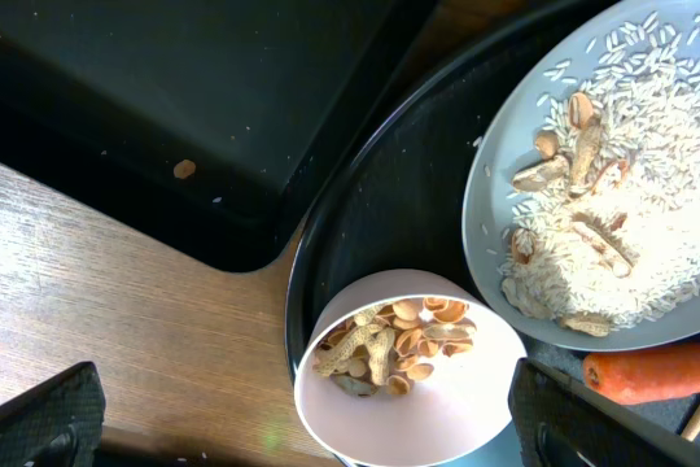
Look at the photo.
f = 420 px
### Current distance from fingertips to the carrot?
260 mm.

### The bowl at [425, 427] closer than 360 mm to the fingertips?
Yep.

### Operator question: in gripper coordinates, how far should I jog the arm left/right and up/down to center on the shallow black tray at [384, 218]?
42 mm to the right / 21 mm down.

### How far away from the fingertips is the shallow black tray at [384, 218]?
147 mm.

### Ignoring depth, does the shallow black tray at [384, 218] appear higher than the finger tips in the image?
Yep.

